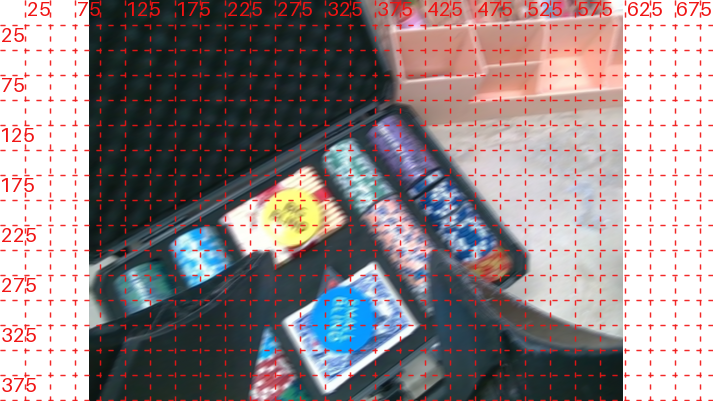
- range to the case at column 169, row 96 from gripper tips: 268 millimeters
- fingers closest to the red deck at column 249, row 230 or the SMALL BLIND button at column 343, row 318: the SMALL BLIND button
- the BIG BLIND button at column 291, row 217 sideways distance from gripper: left 59 millimeters
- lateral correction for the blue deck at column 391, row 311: right
